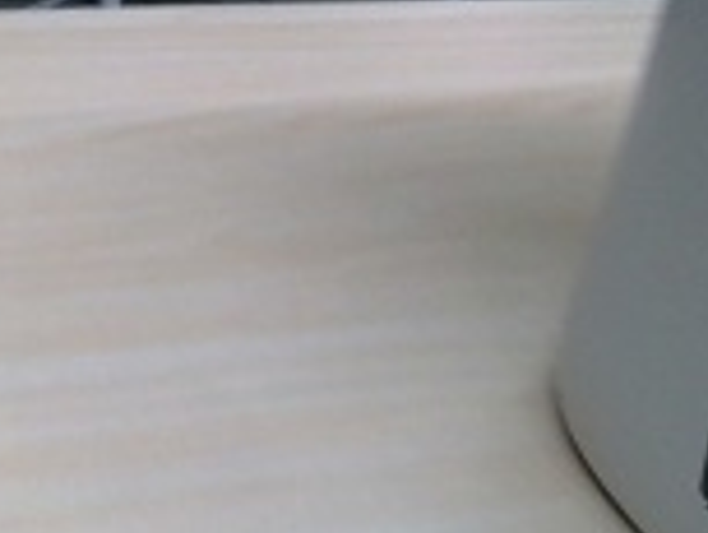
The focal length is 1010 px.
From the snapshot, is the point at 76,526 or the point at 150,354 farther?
the point at 150,354

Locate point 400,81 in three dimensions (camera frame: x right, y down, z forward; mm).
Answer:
(16, -73, 403)

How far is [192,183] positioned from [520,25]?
21.9 centimetres

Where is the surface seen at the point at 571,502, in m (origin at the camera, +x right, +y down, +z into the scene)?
(0.046, 0.051, 0.231)

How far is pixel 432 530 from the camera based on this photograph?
0.711 ft

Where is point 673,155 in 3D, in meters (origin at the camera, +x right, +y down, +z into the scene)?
(0.061, -0.022, 0.211)

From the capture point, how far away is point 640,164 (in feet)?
0.72

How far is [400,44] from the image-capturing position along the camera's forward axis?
0.44m

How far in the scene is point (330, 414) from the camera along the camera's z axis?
0.788 feet

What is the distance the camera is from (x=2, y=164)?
12.05 inches

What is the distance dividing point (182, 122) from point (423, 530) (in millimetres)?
184

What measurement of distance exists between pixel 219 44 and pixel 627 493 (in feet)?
0.84

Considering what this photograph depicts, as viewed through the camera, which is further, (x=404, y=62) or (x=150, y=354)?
(x=404, y=62)

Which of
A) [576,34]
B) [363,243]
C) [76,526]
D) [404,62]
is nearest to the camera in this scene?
[76,526]

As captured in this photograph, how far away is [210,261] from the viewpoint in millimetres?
281

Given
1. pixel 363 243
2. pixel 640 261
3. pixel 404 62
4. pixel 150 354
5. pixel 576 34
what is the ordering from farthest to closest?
pixel 576 34 > pixel 404 62 > pixel 363 243 > pixel 150 354 > pixel 640 261

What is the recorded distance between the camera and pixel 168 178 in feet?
1.03

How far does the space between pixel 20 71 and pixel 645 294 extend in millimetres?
245

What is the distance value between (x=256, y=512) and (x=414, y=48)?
0.27 metres

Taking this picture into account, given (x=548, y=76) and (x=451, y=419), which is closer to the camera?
(x=451, y=419)

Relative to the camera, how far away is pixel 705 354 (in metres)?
0.21

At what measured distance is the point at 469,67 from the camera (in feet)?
1.40

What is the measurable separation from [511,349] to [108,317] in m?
0.10
